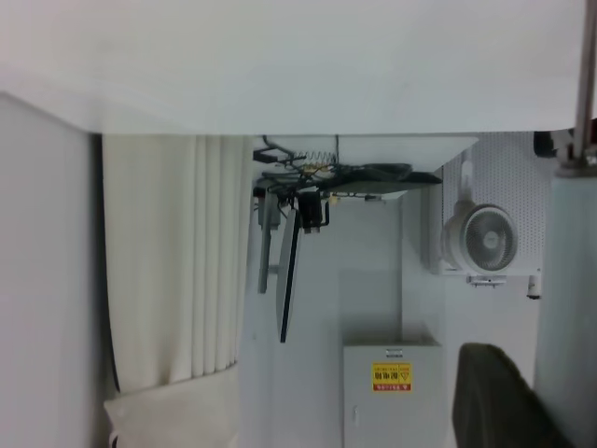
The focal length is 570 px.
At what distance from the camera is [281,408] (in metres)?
2.484

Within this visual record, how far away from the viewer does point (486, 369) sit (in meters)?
0.109

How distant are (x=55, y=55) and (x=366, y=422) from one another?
2.298m

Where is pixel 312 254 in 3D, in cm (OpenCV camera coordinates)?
(8.0, 11.0, 248.1)

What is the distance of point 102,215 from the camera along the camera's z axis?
2.434 ft

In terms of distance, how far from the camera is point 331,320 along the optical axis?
247.8cm

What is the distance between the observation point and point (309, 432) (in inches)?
97.61

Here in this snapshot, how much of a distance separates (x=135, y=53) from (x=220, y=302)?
1.355ft

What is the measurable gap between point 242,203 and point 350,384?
6.035 ft

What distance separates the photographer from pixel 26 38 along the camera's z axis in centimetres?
36.6

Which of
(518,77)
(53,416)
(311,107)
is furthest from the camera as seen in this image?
(53,416)

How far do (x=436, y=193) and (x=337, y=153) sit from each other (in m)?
0.965

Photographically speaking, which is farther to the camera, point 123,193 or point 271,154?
point 271,154

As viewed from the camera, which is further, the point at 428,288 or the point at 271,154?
the point at 428,288

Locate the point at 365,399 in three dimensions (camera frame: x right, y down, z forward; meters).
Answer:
(0.305, 0.731, 2.439)

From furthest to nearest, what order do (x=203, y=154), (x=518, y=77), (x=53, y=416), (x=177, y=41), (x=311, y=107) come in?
1. (x=203, y=154)
2. (x=53, y=416)
3. (x=311, y=107)
4. (x=518, y=77)
5. (x=177, y=41)

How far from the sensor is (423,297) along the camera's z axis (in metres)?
2.436

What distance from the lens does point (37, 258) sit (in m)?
0.573

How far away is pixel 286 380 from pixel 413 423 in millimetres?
566

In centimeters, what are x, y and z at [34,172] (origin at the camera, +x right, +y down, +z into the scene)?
(-25.5, -5.6, 56.2)

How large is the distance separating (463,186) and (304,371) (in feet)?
3.636

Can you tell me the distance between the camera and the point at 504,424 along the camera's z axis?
0.091 metres

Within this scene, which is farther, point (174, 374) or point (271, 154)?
point (271, 154)
